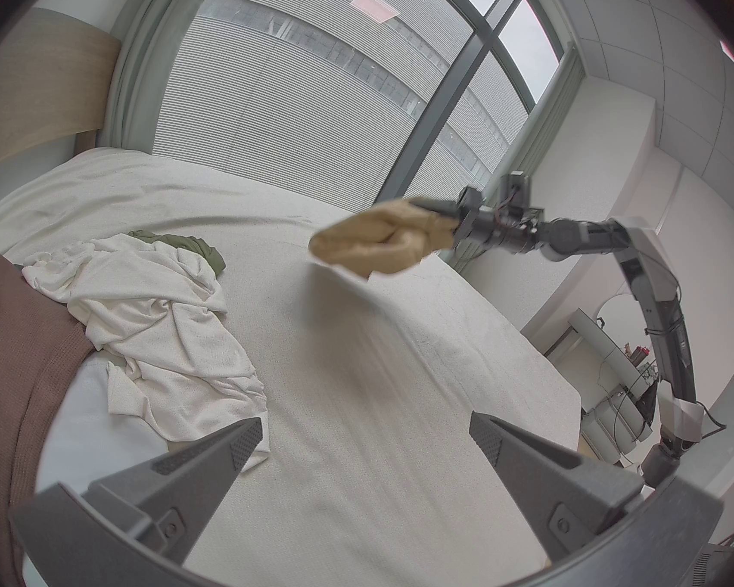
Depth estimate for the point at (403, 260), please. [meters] 0.259 m
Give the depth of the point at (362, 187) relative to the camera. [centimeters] 137.3 cm
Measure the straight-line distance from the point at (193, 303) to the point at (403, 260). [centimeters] 23.9 cm
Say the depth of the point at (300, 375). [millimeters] 249 mm
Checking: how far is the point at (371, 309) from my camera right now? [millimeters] 454 mm
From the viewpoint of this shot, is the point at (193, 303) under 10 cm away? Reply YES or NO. NO
